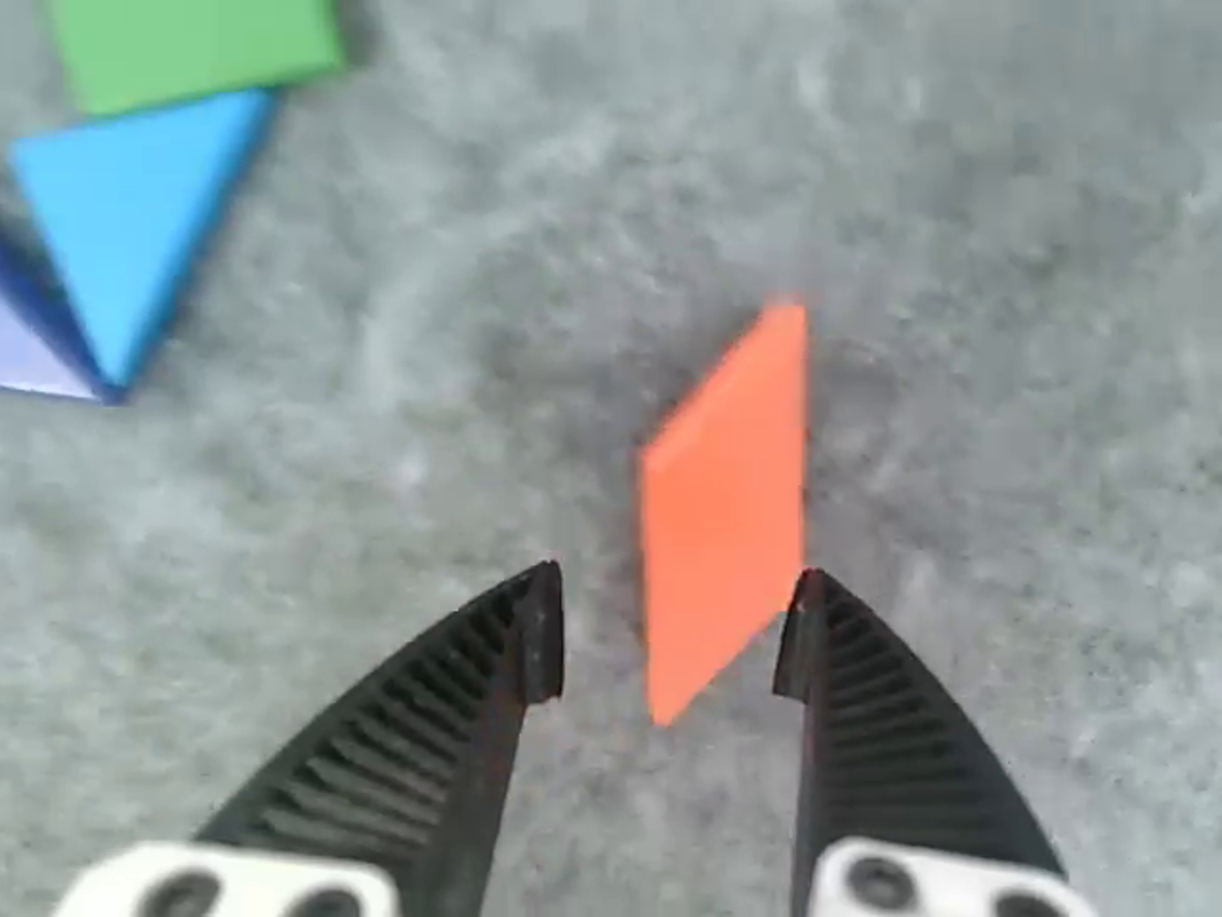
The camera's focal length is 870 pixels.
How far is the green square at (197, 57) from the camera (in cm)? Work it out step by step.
True size ≈ 3.7 cm
Edge pixels: (63, 57), (342, 57)
Size in pixels = 342 − 63 = 279 px
Depth = focal length × true size ÷ size in pixels = 870 × 3.7 ÷ 279 = 11.5 cm
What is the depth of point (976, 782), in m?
0.09
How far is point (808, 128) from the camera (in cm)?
13.7
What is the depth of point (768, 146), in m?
0.14
